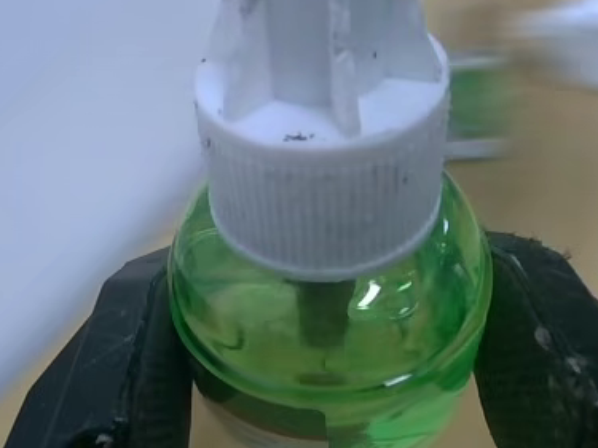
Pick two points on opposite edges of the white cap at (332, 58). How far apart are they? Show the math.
Physical span ≈ 2.4 cm
Endpoints: (206, 58), (445, 58)
Span in the image = 445 - 206 = 239 px
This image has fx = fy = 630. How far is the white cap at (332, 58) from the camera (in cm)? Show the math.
Distance from the camera = focal length * physical span / span in the image = 630 * 2.4 / 239 = 6.3 cm
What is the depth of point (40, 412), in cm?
6.3
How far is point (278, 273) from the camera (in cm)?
6.7
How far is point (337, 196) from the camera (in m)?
0.060
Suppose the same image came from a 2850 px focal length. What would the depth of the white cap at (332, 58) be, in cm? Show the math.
Distance from the camera = focal length * physical span / span in the image = 2850 * 2.4 / 239 = 28.6 cm
